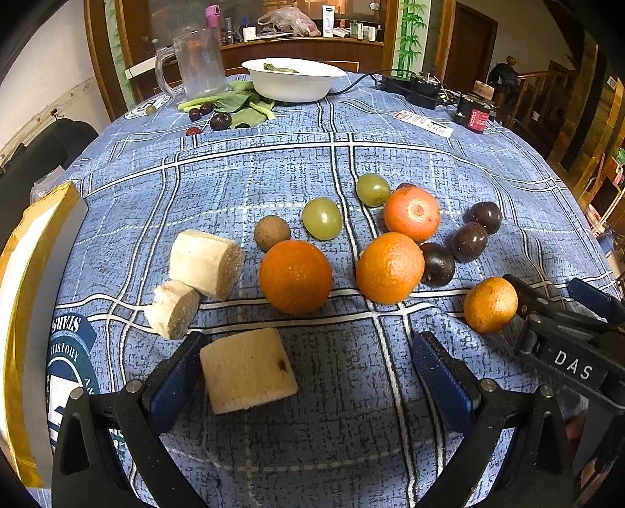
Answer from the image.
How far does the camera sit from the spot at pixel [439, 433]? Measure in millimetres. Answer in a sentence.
The spot at pixel [439, 433] has a depth from the camera of 79mm.
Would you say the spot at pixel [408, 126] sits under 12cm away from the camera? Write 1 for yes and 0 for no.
0
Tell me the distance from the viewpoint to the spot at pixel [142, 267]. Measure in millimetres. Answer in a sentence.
The spot at pixel [142, 267] sits 136mm from the camera.
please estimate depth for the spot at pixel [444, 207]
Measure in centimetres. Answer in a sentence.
The spot at pixel [444, 207] is at a depth of 16.6cm.
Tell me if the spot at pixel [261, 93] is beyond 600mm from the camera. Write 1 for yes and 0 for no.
0
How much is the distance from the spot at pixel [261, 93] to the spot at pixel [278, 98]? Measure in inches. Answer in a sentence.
A string stretched from the spot at pixel [261, 93] to the spot at pixel [278, 98] would measure 1.1in.
